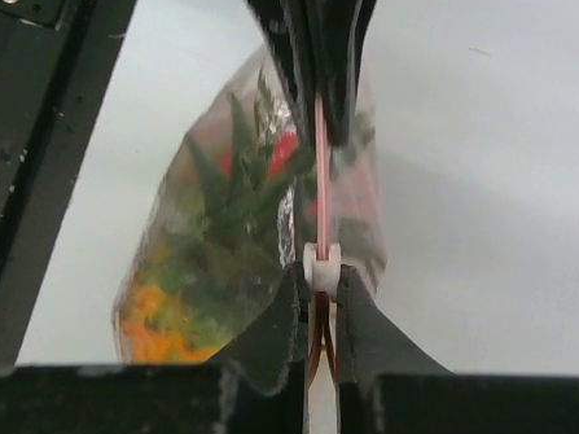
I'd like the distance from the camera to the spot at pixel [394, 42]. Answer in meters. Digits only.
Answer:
0.471
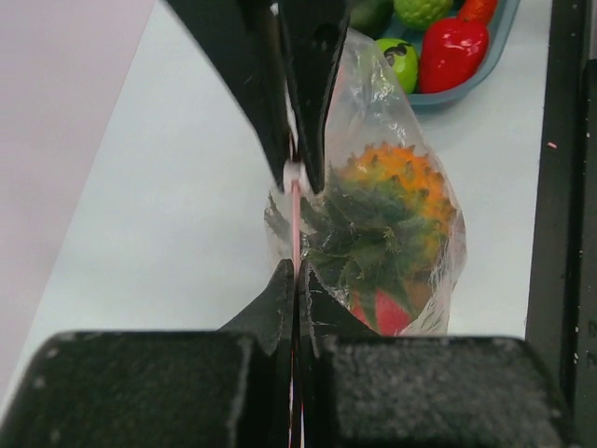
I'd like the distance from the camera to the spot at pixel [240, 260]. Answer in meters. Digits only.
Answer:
0.497
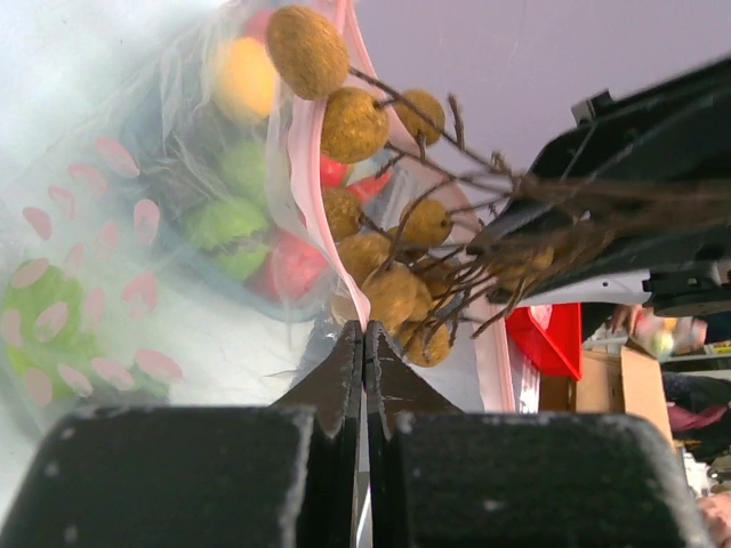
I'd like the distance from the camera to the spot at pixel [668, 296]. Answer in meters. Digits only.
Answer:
0.180
